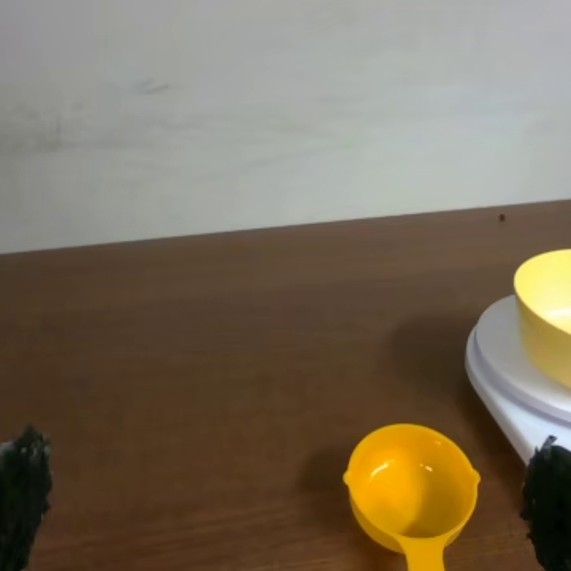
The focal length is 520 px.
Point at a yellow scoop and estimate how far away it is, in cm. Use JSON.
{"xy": [410, 476], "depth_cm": 28.0}
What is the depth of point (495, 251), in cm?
55.3
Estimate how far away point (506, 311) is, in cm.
37.9
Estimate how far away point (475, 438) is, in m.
0.324
